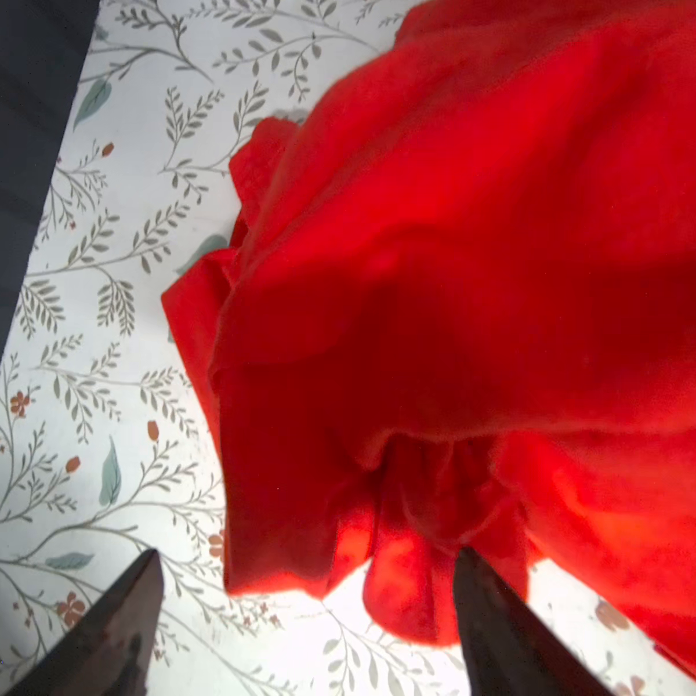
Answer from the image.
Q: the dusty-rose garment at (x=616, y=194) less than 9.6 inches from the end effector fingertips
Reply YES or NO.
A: YES.
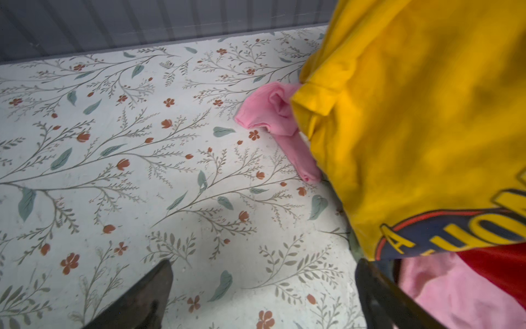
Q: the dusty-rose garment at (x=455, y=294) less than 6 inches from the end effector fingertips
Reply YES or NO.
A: NO.
